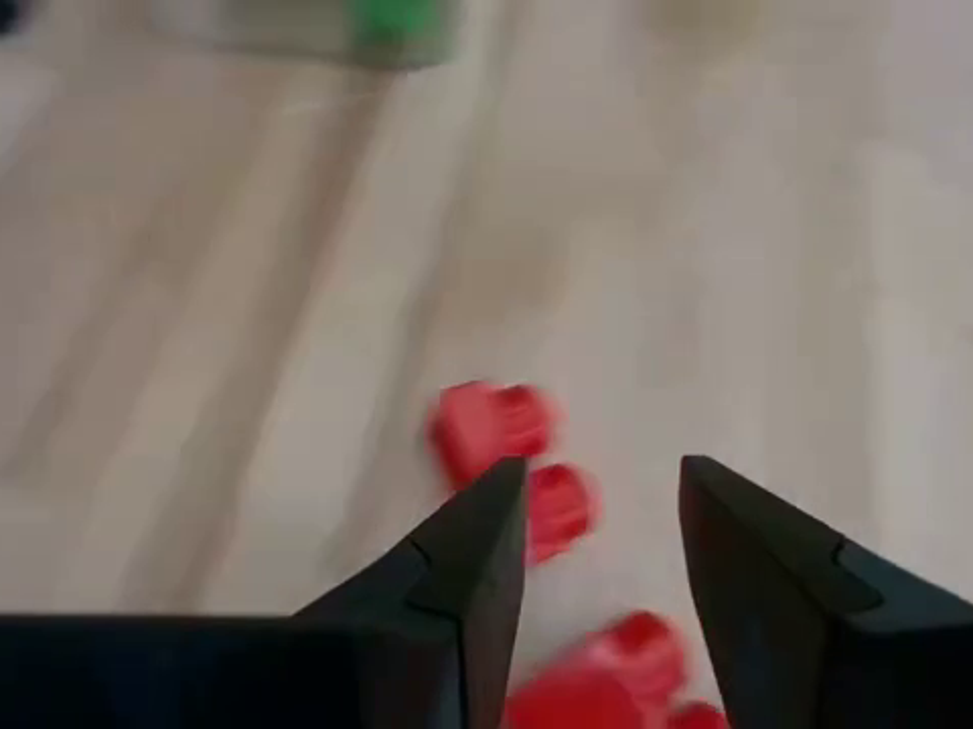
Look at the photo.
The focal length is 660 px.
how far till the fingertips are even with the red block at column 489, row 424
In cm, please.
10.2 cm.
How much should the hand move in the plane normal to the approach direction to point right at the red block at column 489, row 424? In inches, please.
1.1 in left, then 1.5 in down.
